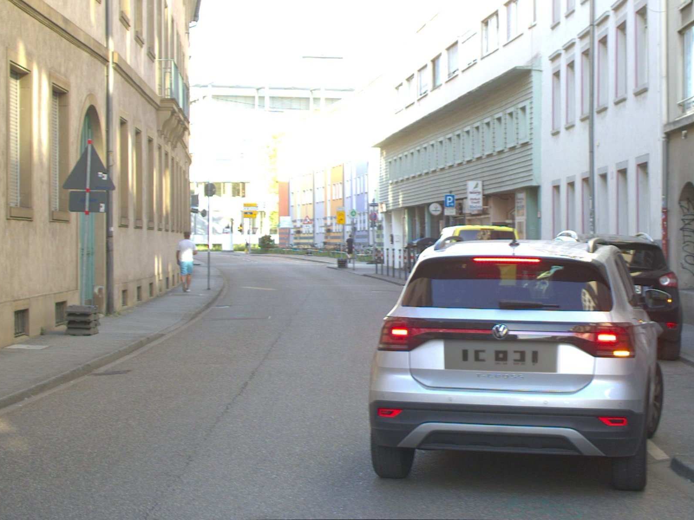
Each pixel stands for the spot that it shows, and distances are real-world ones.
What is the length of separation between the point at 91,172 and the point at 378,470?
15151 millimetres

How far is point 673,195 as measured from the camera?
1104 inches

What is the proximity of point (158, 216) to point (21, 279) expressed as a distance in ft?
47.7

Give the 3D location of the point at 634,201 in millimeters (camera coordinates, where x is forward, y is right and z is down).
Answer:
(32507, 6297, -1266)

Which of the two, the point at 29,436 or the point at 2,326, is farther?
the point at 2,326

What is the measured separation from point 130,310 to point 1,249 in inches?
306

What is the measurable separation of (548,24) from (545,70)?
1.78m

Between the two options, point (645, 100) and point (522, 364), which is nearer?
point (522, 364)

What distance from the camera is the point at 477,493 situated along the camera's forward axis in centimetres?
898

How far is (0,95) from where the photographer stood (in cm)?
1982

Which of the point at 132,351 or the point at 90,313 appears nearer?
the point at 132,351

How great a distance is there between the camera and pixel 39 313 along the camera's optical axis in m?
22.3

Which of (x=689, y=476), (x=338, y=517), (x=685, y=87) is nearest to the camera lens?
(x=338, y=517)

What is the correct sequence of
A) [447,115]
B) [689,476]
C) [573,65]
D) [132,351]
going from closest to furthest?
[689,476]
[132,351]
[573,65]
[447,115]

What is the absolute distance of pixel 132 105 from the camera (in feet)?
99.0

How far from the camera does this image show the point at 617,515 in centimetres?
830

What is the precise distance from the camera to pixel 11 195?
67.1 feet

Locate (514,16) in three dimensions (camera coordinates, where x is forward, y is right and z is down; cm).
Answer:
(4884, 552, -796)

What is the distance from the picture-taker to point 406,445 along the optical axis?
8.90 meters

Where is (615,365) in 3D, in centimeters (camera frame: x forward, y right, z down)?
(870, 157, 62)

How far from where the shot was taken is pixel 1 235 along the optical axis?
65.3 feet

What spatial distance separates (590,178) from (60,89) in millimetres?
17518

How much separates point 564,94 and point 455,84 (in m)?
19.4
